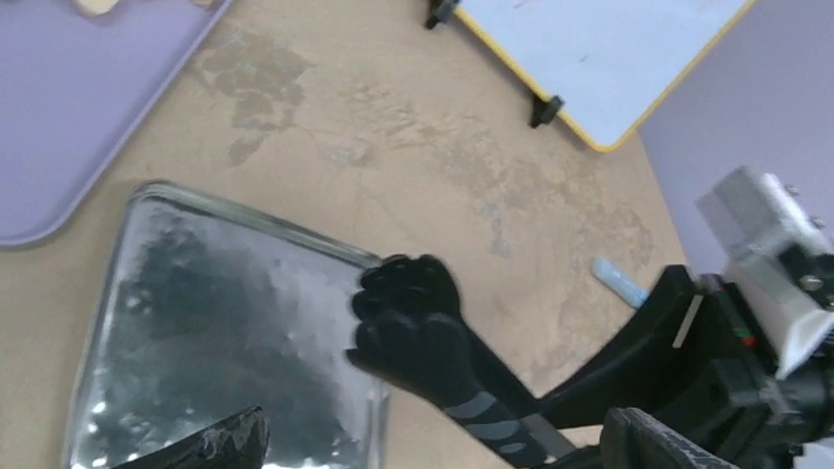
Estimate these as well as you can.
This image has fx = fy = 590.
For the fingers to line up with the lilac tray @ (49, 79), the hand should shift 23.5 cm to the left.
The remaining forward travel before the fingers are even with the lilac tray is 24.1 cm.
